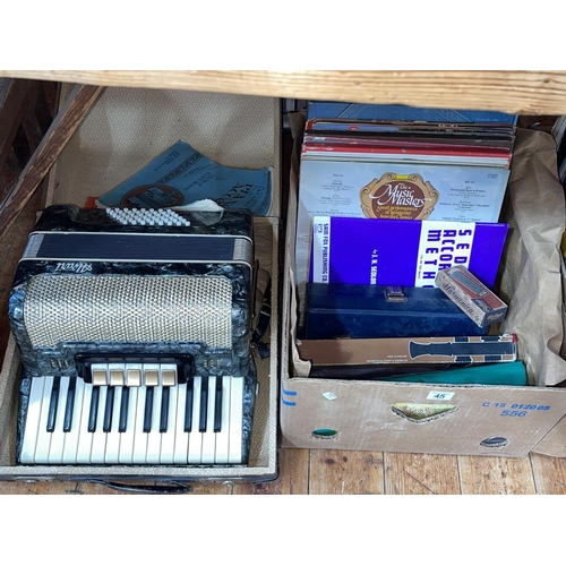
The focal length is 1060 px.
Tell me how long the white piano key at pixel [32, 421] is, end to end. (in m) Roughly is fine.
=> approximately 0.11 m
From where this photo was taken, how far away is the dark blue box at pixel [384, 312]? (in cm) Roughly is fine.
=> approximately 148 cm
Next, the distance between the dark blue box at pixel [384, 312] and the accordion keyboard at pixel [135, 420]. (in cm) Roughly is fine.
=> approximately 38 cm
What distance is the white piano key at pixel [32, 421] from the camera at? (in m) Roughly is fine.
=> approximately 1.39 m
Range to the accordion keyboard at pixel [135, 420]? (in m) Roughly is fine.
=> approximately 1.41 m
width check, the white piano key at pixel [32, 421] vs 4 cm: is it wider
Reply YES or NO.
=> NO
